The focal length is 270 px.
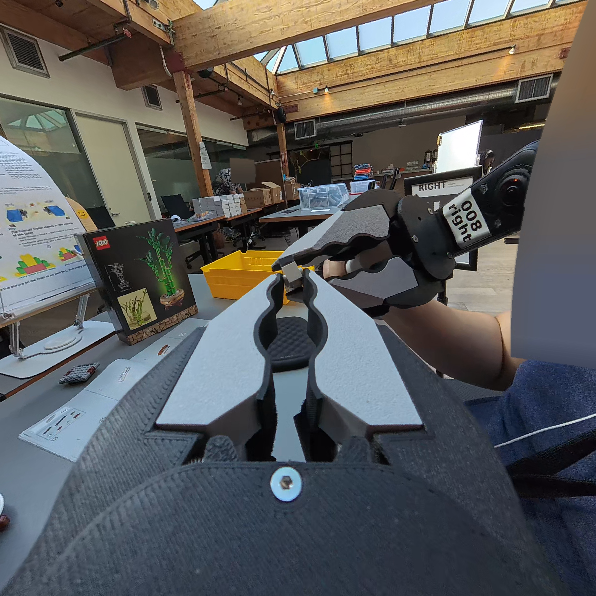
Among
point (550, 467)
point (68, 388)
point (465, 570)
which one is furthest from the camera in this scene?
point (68, 388)

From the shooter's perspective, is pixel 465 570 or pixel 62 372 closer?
pixel 465 570

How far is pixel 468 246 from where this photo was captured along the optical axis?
0.698 ft

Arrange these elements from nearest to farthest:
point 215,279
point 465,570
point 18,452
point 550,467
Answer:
point 465,570 → point 550,467 → point 18,452 → point 215,279

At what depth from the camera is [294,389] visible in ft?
1.454

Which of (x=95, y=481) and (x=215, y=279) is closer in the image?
(x=95, y=481)

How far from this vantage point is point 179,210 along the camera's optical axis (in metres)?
4.117

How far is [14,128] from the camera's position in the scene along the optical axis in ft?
11.162

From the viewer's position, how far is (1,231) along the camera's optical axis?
20.63 inches

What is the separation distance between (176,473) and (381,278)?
6.10 inches

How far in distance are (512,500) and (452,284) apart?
2930mm

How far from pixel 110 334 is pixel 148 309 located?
0.488 feet

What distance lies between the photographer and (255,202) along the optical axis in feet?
15.015

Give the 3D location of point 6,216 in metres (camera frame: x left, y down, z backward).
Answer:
(0.591, -0.166, -0.534)

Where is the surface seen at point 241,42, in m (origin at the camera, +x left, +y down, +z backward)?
(0.813, -3.696, -3.839)

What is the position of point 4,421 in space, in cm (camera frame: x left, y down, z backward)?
(48.5, 20.4, -43.4)

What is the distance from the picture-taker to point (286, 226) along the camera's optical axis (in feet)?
6.802

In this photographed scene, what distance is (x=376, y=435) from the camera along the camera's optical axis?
0.206 feet

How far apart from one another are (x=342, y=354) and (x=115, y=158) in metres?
6.154

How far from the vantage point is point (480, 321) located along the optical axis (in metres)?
0.361

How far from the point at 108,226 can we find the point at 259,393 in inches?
137.04

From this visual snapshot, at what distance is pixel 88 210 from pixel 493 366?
11.575 ft

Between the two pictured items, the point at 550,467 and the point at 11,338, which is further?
the point at 11,338
